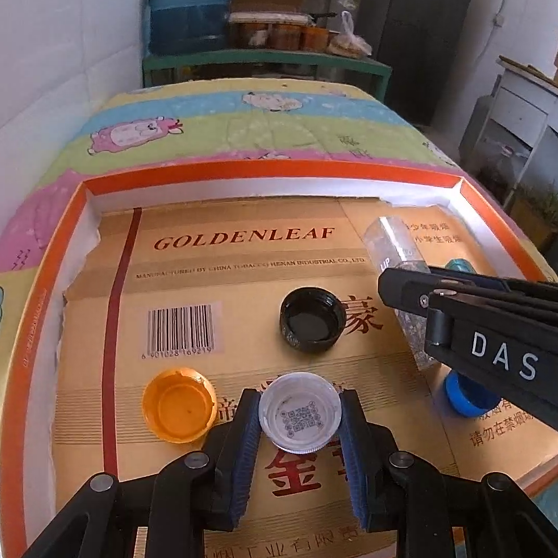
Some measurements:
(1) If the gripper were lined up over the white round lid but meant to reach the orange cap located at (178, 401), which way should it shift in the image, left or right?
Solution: Left
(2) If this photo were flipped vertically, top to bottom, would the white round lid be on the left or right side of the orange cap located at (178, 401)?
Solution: Right
